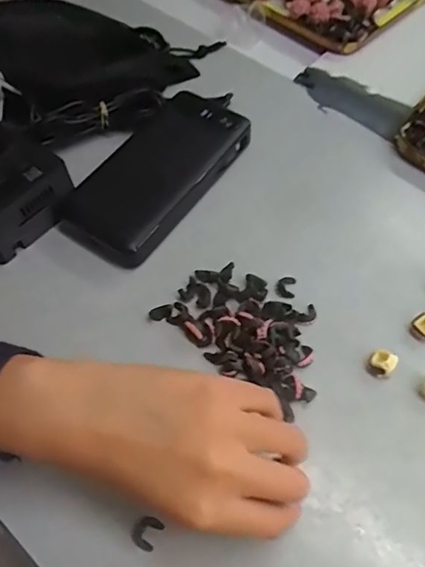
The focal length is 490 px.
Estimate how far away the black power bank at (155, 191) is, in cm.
37.1
